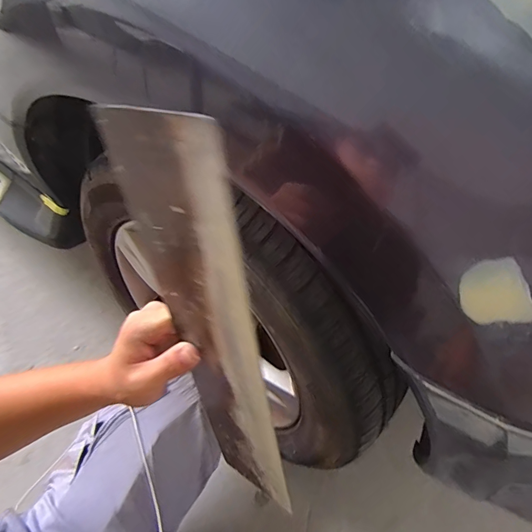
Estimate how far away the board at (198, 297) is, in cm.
28.8
